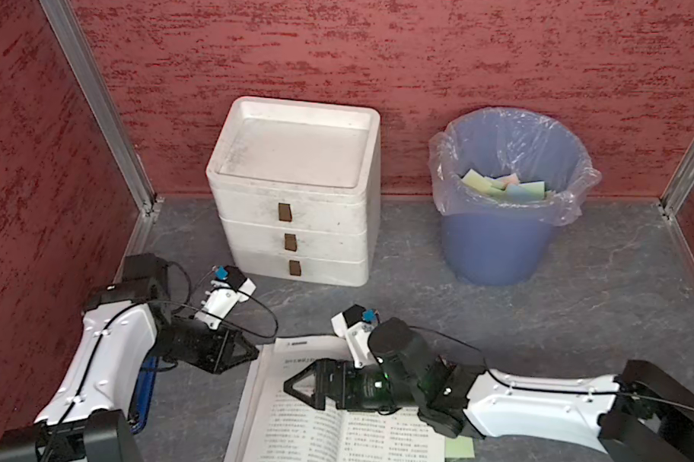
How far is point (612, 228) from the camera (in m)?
1.18
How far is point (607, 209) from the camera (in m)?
1.23
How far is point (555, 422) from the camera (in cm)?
54.9
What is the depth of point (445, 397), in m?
0.66
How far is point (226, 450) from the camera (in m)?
0.87
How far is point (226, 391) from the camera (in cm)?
94.1
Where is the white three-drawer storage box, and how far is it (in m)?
(297, 197), 0.907 m
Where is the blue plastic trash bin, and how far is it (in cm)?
(504, 204), 84.6 cm
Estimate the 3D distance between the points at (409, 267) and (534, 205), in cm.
34.5
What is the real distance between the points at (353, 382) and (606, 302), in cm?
57.6
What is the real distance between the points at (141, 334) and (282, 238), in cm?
42.5
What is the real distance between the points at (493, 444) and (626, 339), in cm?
33.4
